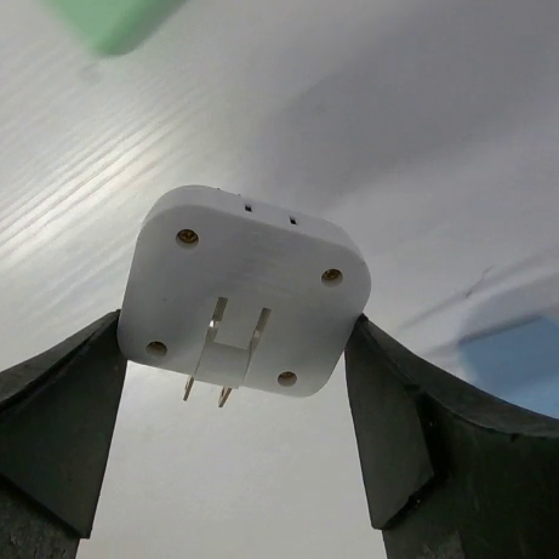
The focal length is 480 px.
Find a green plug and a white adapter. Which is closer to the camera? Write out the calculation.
Green plug: at (114, 12), depth ≈ 15.1 cm
White adapter: at (246, 295), depth ≈ 12.9 cm
Comparison: 12.9 < 15.1
Closer: white adapter
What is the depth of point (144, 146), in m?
0.192
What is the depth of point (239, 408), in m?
0.241
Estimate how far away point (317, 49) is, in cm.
17.5
